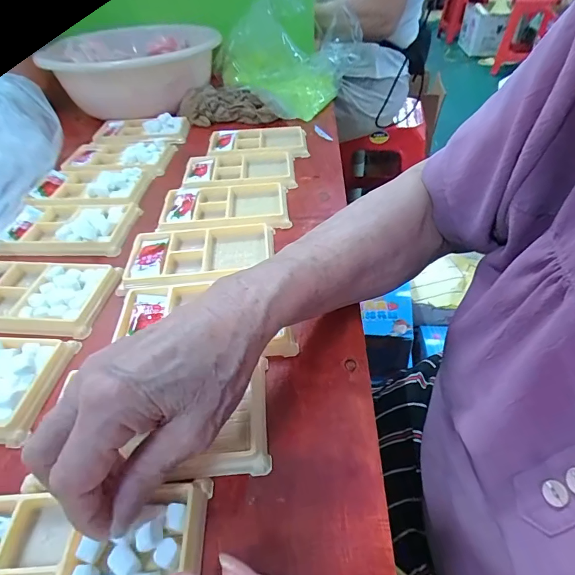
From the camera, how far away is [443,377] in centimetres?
27.8

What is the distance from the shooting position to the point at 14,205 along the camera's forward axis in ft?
1.39

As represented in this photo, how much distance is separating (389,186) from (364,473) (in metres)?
0.20

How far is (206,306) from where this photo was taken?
0.636ft

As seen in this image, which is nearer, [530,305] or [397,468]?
[530,305]

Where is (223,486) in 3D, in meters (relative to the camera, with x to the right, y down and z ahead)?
(-0.036, 0.112, 0.217)

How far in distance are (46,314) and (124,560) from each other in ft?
0.64

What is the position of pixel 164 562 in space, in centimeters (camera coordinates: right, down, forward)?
(-5.8, 12.9, 18.1)

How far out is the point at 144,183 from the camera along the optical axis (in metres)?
0.46

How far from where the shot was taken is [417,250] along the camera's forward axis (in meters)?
0.29

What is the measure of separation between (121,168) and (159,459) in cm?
41.3

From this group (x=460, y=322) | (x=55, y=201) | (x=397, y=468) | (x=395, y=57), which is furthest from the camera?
(x=395, y=57)

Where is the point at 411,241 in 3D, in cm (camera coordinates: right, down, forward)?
(9.1, -3.4, 28.4)

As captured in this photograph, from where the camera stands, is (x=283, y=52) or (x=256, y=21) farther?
(x=283, y=52)

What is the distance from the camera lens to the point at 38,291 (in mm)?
328

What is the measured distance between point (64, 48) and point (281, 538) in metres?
0.73

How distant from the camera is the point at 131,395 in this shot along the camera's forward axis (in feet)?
0.53

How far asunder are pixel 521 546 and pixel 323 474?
11.2 centimetres

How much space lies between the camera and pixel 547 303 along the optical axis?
20.2 cm

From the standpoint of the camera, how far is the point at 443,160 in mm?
272

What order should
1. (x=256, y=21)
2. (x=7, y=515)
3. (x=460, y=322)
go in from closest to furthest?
(x=7, y=515) → (x=460, y=322) → (x=256, y=21)

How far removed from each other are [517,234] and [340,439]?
16.6cm

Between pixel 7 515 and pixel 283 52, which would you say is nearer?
pixel 7 515
